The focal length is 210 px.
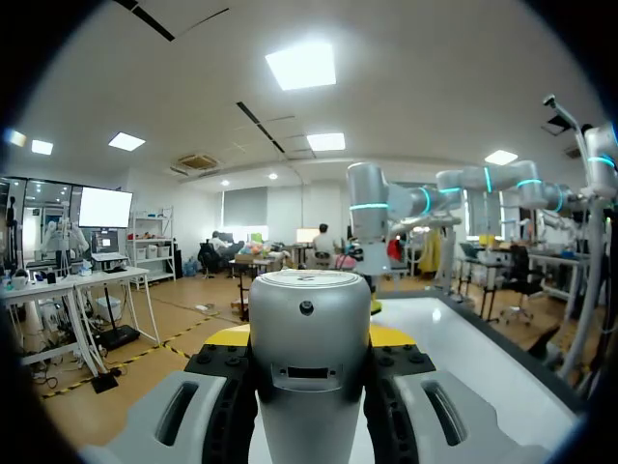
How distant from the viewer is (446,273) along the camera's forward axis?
2008 mm

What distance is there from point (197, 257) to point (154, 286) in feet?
5.730

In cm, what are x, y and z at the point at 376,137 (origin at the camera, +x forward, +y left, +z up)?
(302.8, -104.3, 170.7)

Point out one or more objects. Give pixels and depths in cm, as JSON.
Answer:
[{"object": "probe", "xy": [309, 349], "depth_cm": 6.7}]

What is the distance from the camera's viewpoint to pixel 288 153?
376.3cm

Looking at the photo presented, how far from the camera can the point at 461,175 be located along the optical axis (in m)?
0.645

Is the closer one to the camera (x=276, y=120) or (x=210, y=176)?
(x=276, y=120)

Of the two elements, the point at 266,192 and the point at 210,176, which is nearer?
the point at 210,176

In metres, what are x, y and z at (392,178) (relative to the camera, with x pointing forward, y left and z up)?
(4.749, -1.984, 1.541)

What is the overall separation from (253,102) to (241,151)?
1.550m

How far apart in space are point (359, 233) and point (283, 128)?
9.336 feet

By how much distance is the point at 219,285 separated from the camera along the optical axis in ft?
12.467

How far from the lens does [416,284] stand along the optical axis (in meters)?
3.494

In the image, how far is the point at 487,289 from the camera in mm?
1589

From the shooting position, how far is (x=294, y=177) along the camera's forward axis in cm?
485.6

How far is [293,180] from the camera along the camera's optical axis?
198.03 inches

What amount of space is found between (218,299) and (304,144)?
119.48 inches
